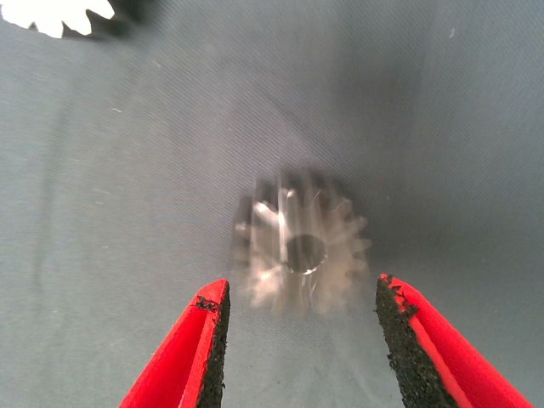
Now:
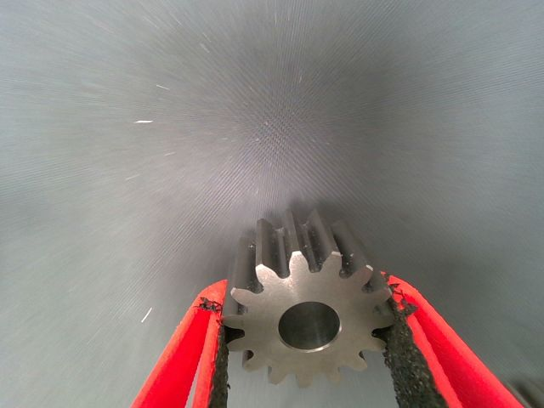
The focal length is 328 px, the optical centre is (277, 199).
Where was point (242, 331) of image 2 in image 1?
moved
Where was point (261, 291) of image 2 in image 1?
moved
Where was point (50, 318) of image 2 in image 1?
out of view
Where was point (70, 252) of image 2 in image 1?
out of view
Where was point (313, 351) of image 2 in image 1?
moved
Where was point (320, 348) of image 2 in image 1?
moved
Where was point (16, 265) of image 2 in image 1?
out of view
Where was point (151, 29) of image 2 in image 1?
out of view
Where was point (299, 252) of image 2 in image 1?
moved
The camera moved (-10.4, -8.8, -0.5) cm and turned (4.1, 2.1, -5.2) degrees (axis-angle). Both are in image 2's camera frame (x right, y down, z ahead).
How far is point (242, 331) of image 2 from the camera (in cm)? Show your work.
Same point in image 1: it moved, so can't triangulate
Estimated depth ≈ 7.9 cm
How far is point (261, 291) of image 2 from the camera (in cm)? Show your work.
Same point in image 1: it moved, so can't triangulate
Estimated depth ≈ 7.4 cm
